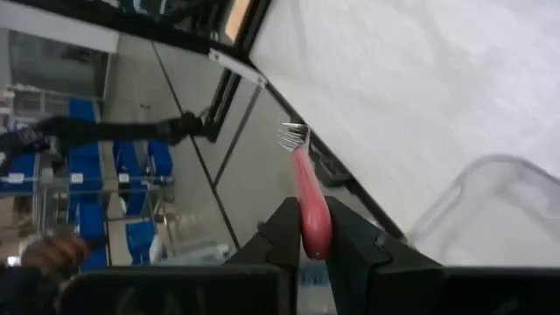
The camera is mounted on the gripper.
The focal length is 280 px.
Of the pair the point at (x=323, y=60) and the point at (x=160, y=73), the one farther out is the point at (x=160, y=73).
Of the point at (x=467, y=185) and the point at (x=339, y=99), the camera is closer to the point at (x=467, y=185).
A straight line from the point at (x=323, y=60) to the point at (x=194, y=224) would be 2963 mm long.
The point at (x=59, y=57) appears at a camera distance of 4483 mm.
